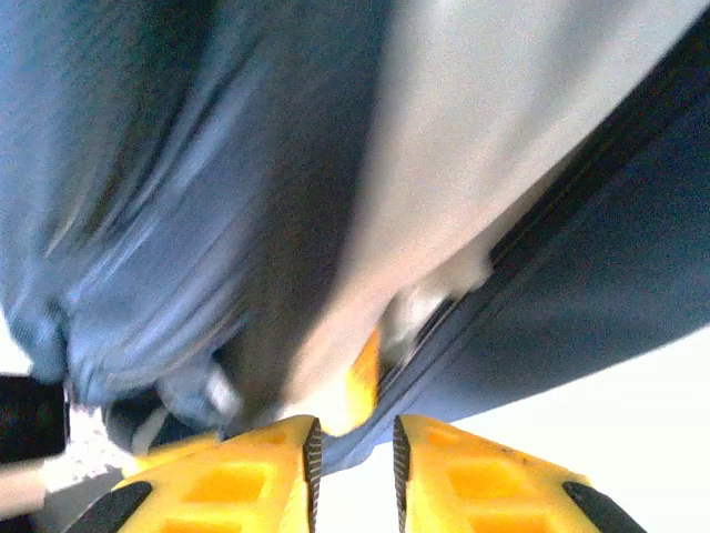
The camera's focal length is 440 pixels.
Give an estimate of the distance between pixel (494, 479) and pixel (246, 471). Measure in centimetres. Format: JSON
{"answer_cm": 4.0}
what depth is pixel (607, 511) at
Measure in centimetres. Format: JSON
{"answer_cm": 5.7}
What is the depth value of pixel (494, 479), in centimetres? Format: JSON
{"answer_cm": 7.1}
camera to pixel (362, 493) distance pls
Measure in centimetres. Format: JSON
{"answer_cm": 22.3}
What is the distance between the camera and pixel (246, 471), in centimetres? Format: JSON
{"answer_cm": 7.1}
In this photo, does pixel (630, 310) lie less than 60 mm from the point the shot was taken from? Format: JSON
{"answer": false}
